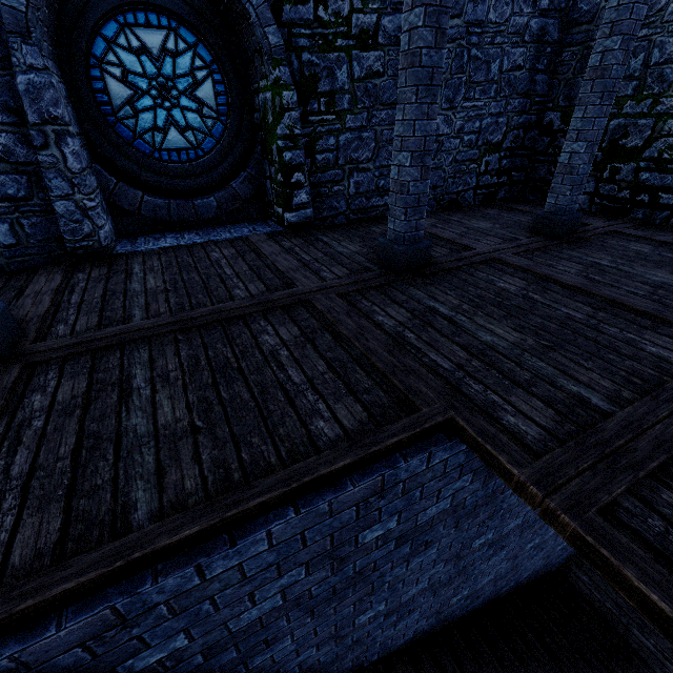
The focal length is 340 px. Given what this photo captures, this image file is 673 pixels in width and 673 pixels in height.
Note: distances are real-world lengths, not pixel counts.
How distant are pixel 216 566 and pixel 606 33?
7.39 m

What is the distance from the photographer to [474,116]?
715cm

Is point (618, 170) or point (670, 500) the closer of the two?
point (670, 500)

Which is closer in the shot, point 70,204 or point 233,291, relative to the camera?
point 233,291

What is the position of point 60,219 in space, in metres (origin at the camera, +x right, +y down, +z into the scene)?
(-3.84, -1.63, 4.68)

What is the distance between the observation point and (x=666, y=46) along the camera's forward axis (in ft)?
19.2

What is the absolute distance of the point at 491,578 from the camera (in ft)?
16.6

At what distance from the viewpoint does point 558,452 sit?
205 centimetres

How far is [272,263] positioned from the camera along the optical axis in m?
4.96

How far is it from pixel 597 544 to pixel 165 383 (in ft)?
9.55

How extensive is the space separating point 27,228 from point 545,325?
22.1 ft

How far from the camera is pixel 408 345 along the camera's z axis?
3.12m

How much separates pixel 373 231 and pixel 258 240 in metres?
2.14

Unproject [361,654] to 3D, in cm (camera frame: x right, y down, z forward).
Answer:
(28, 359, 380)

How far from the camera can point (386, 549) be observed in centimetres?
271

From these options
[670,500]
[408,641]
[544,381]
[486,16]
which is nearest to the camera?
[670,500]

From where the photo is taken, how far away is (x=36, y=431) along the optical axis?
90.4 inches

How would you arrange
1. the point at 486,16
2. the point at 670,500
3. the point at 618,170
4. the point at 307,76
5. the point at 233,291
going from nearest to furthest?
the point at 670,500, the point at 233,291, the point at 307,76, the point at 486,16, the point at 618,170

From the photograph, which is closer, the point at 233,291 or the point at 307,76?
the point at 233,291

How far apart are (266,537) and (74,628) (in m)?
0.89

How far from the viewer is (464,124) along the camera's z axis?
713 cm

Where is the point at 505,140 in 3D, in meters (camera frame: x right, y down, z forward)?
(3.92, -4.55, 7.81)

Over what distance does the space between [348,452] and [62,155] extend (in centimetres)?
527
